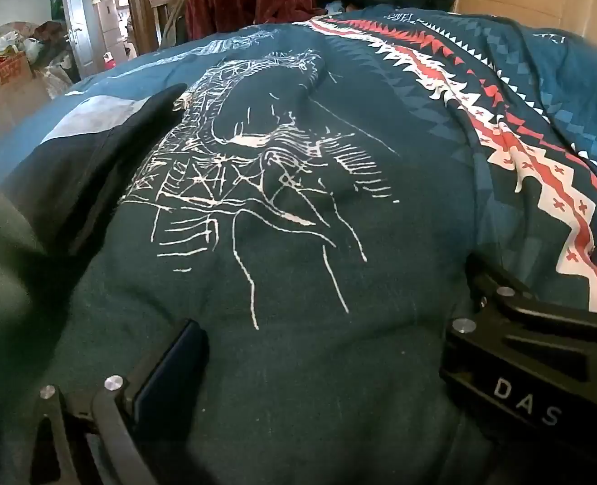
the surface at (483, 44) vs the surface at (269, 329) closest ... the surface at (269, 329)
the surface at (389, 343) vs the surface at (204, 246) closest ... the surface at (389, 343)
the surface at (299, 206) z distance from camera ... 133 millimeters
